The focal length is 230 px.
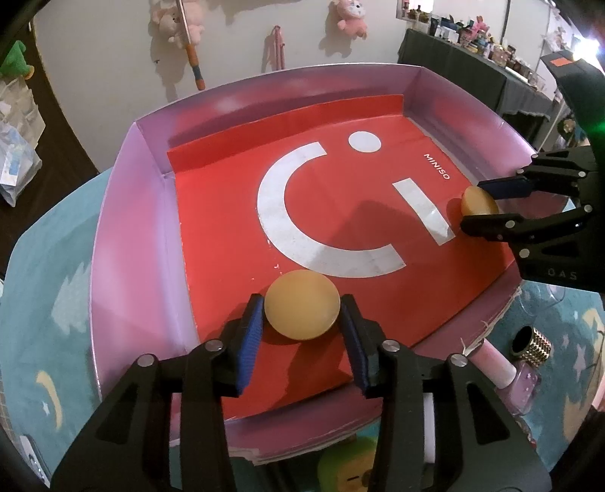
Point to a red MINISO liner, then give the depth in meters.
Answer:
(227,235), 0.157 meters

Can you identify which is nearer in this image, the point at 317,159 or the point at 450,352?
the point at 450,352

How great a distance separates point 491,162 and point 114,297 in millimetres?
312

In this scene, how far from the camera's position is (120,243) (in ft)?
0.313

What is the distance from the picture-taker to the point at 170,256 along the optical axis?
5.71 inches

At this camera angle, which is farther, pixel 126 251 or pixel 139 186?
pixel 139 186

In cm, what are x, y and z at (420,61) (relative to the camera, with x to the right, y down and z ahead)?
(66.0, -98.8, 86.4)

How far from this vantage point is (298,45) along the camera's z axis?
813 mm

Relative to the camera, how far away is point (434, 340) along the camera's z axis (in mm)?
113

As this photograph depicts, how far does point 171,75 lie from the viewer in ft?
2.325

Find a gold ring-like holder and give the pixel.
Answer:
(531,343)

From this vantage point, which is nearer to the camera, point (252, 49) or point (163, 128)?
point (163, 128)

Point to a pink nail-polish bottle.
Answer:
[507, 373]

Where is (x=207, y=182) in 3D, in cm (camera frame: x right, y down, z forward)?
(-7.8, -5.0, 18.3)

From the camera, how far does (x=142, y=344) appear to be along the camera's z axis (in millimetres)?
82

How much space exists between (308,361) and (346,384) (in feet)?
0.081

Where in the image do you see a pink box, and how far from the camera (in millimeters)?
(125, 212), 108 millimeters

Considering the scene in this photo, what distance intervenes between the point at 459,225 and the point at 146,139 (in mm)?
270

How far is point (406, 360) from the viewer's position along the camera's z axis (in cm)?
6.4

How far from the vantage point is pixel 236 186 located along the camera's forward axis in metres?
0.179

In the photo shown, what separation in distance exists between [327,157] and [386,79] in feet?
0.408

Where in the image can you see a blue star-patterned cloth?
[45,303]
